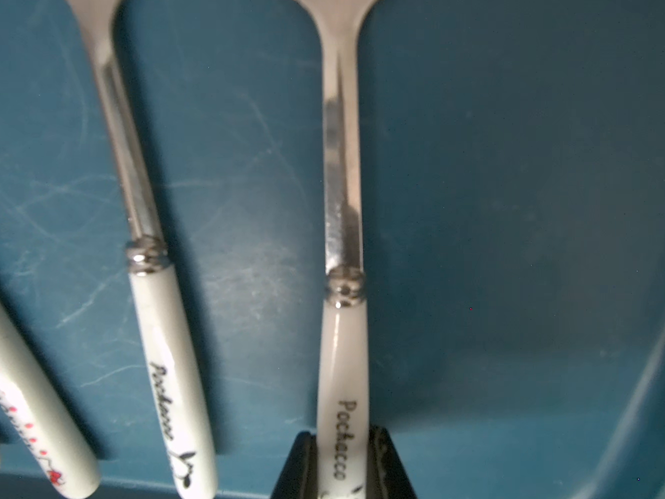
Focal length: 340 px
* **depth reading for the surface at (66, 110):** 0.071m.
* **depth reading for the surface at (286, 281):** 0.081m.
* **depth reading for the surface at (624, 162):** 0.060m.
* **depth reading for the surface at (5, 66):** 0.070m.
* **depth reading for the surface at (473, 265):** 0.073m.
